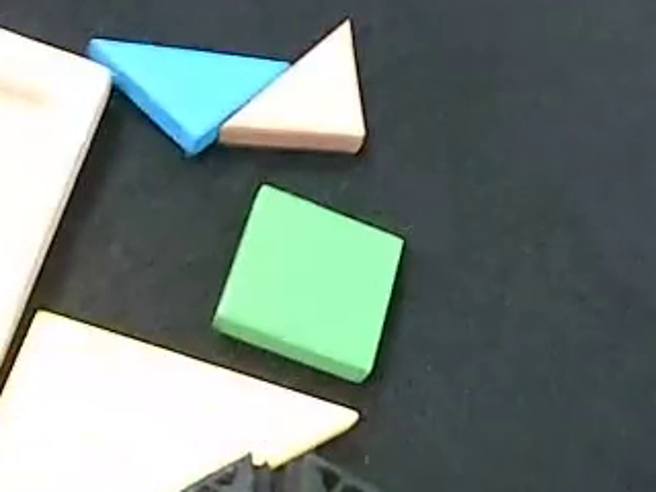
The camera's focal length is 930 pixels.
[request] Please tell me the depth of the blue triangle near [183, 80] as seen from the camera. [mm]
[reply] 211 mm
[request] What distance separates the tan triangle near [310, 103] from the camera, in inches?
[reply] 8.5 in
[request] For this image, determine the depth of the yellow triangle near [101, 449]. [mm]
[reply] 179 mm
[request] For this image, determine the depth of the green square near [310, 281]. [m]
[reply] 0.195 m
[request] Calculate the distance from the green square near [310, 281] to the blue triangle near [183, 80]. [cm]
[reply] 5.5 cm
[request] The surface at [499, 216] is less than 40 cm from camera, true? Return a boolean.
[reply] true
